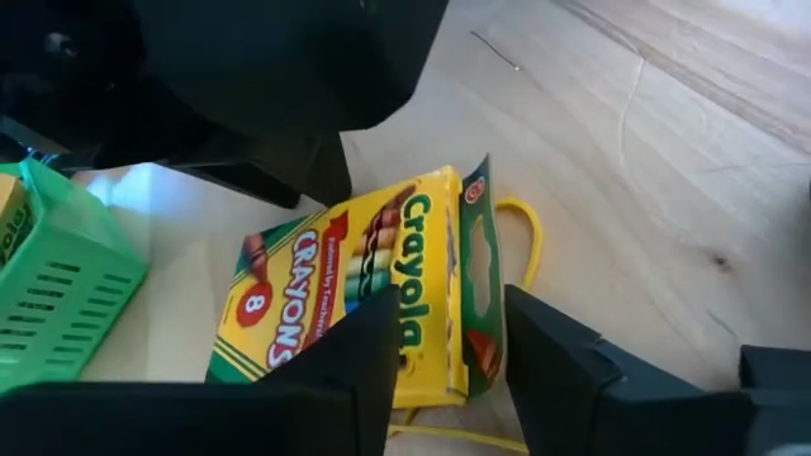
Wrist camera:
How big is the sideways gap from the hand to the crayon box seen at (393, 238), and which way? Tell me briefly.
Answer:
It's 15 millimetres left.
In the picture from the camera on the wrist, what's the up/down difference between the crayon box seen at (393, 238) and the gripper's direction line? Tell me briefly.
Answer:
I'd say 11 millimetres up.
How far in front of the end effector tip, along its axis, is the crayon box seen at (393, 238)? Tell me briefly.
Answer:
About 19 millimetres, forward only.
